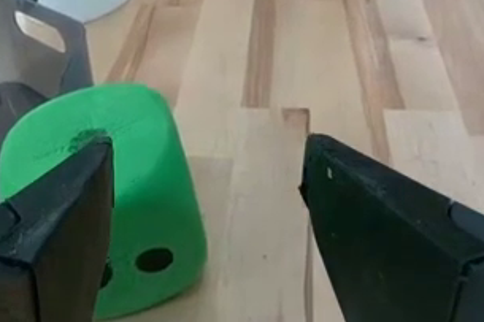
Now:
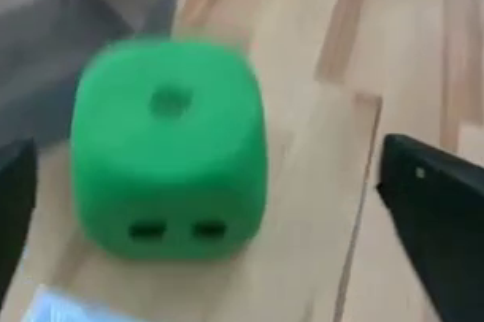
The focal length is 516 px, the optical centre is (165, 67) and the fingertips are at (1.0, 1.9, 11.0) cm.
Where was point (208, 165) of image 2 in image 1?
[126, 192]
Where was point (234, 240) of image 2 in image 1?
[185, 269]
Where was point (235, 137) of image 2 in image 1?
[150, 157]
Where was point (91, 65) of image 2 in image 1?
[8, 129]
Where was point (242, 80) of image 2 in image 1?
[150, 107]
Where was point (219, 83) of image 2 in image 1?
[129, 114]
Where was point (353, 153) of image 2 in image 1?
[291, 164]
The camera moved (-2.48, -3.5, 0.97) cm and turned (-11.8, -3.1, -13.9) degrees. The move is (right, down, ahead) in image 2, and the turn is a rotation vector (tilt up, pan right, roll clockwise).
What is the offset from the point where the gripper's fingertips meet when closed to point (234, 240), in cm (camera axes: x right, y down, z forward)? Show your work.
Match in image 1: (185, 269)
Lens distortion: small
Corrected for the turn = (185, 269) rotated by (11.8, 3.1, 13.9) degrees = (177, 157)
Parallax in y = 157 − 240 = -83 px
Pixels from centre = 157 − 67 = 90 px
Depth = (focal length × move down − pixels from centre × move ahead) ÷ parallax = (516 × (-3.5) − 90 × 0.97) ÷ (-83) = (-1806 − 87.3) ÷ (-83) = -1893.3 ÷ (-83) = 22.8 cm
Right of the camera = (x − centre x) × depth ÷ focal length = (234 − 165) × 22.8 ÷ 516 = 3.0 cm
Down from the camera = (y − centre y) × depth ÷ focal length = (240 − 67) × 22.8 ÷ 516 = 7.6 cm
Offset = (right, down, depth) − fingertips = (3.0, 7.6, 22.8) − (1.0, 1.9, 11.0) = (2.0, 5.7, 11.8) cm
Between the fingers? no
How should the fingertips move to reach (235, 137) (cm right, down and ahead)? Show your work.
Match in image 1: (150, 157)
Lens distortion: small
Corrected for the turn = (150, 157) rotated by (11.8, 3.1, 13.9) degrees = (170, 48)
Parallax in y = 48 − 137 = -89 px
Pixels from centre = 48 − 67 = -19 px
Depth = (focal length × move down − pixels from centre × move ahead) ÷ parallax = (516 × (-3.5) − (-19) × 0.97) ÷ (-89) = (-1806 − (-18.43)) ÷ (-89) = -1787.57 ÷ (-89) = 20.1 cm
Right of the camera = (x − centre x) × depth ÷ focal length = (235 − 165) × 20.1 ÷ 516 = 2.7 cm
Down from the camera = (y − centre y) × depth ÷ focal length = (137 − 67) × 20.1 ÷ 516 = 2.7 cm
Offset = (right, down, depth) − fingertips = (2.7, 2.7, 20.1) − (1.0, 1.9, 11.0) = (1.7, 0.8, 9.1) cm
Between the fingers? no
